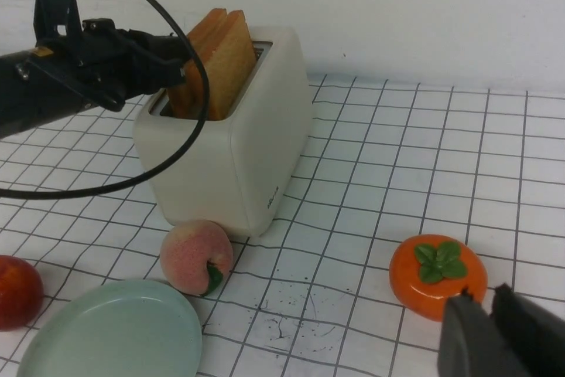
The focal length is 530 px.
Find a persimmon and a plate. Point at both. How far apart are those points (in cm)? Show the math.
Persimmon: pixel (438, 268), depth ≈ 48.2 cm
Plate: pixel (113, 353), depth ≈ 54.5 cm
Offset across the image ≈ 32.7 cm
Depth offset = 54.5 - 48.2 = 6.3 cm
Distance = √(offset across the image² + depth offset²) = √(32.7² + 6.3²) = 33.3 cm
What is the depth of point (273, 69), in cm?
56.9
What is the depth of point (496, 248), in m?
0.553
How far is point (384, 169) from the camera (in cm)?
66.1
